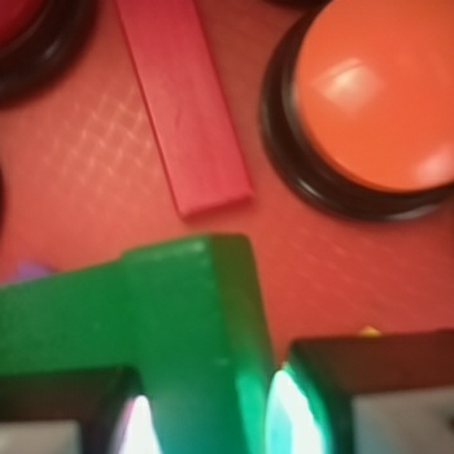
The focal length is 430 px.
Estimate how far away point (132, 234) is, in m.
0.167
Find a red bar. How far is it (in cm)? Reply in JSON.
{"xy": [191, 122], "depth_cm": 15.6}
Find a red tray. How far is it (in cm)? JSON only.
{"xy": [87, 195], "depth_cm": 16.7}
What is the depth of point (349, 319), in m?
0.169
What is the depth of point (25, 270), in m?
0.161
